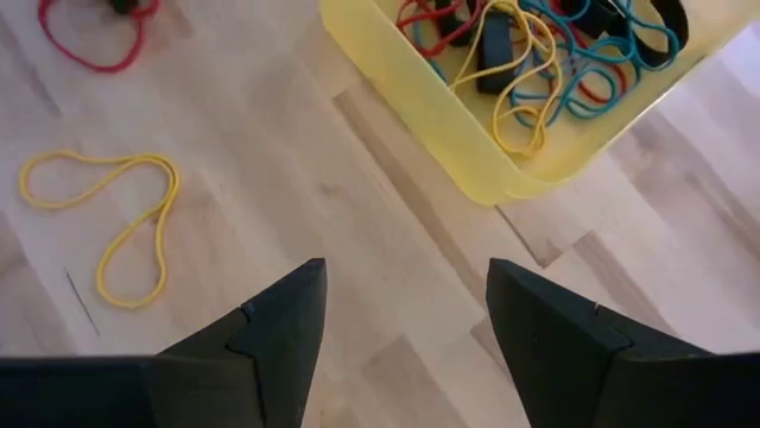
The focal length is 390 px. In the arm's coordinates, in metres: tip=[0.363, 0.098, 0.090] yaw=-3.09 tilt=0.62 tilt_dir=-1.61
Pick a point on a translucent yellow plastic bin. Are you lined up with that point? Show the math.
Translucent yellow plastic bin: pixel (444, 119)
Where the gripper would land if lowered straight down: (385, 298)
Gap right in the image ≈ 0.025 m
Gap up in the image ≈ 0.083 m
Image right, in the arm's axes = (cos(yaw), sin(yaw)) = (cos(-3.09), sin(-3.09)) = (-0.999, -0.052)
Image up, in the arm's axes = (-sin(yaw), cos(yaw)) = (0.052, -0.999)
Move = gap right · image right + gap up · image up = 0.025 · (-0.999, -0.052) + 0.083 · (0.052, -0.999) = (-0.021, -0.084) m
New position = tip + move = (0.363, 0.098) + (-0.021, -0.084) = (0.342, 0.014) m
Distance to move = √((-0.021)² + (-0.084)²) = 0.087 m
Lined up (within 0.02 m)? 0.087 ≥ 0.02, so no
